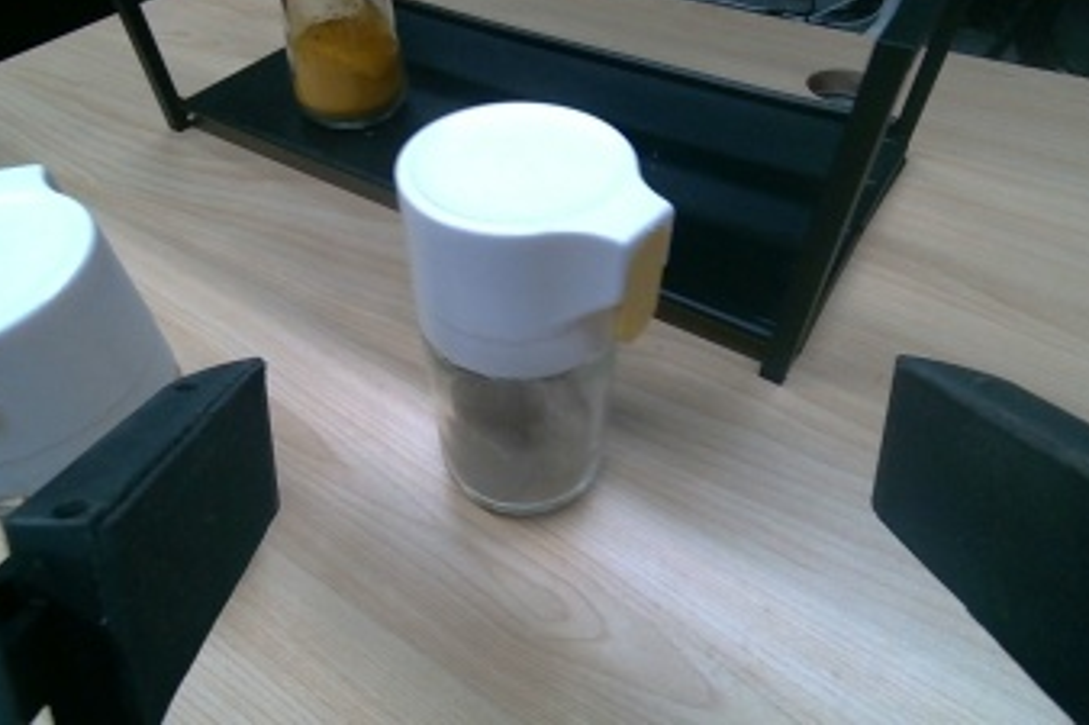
<question>When you look at this photo, can you tell me which of the two, the pale-lidded jar at [346, 66] or the white-lidded jar at [536, 217], is positioned farther away from the camera that took it? Answer in JSON.</question>
<answer>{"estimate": "pale-lidded jar"}</answer>
<question>Could a parallel gripper set to 1.2 in close around the white-lidded jar at [536, 217]? Answer in JSON.</question>
<answer>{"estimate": false}</answer>
<question>Could you work out the distance between the pale-lidded jar at [346, 66] and the white-lidded jar at [536, 217]? (Unit: inches) A rough figure will do. Answer in JSON.</question>
<answer>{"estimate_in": 11}</answer>
